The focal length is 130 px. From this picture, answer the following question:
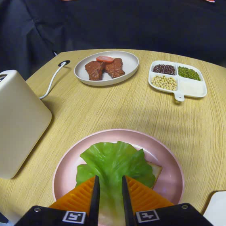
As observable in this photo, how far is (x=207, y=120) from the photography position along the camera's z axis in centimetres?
24.0

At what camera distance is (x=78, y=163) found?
0.213 metres

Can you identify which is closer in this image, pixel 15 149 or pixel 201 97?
pixel 15 149

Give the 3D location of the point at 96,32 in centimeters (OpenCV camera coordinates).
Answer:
(-9.0, -55.4, 64.3)

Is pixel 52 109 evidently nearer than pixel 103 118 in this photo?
No

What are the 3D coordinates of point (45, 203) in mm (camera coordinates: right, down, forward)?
(-129, 195, 170)

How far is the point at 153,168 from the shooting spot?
0.175m

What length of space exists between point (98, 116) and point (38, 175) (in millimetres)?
203

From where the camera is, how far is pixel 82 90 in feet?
1.224

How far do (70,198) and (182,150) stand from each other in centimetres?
20.6

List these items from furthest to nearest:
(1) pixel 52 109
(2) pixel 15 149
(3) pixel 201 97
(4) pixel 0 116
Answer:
1. (1) pixel 52 109
2. (3) pixel 201 97
3. (2) pixel 15 149
4. (4) pixel 0 116

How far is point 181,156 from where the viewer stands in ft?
0.664

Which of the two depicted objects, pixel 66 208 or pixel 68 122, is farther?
pixel 68 122

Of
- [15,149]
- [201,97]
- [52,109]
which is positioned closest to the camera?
[15,149]

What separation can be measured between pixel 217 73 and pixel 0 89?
0.599m

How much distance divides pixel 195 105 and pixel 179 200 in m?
0.240

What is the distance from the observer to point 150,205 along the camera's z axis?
72 millimetres

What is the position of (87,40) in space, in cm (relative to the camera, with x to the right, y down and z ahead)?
(-16.3, -55.5, 73.9)

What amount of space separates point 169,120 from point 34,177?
1.054 feet

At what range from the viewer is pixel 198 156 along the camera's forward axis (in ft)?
0.638

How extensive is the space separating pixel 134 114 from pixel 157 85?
11.2 cm

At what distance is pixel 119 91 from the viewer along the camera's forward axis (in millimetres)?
342

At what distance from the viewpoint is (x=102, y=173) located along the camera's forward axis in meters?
0.167
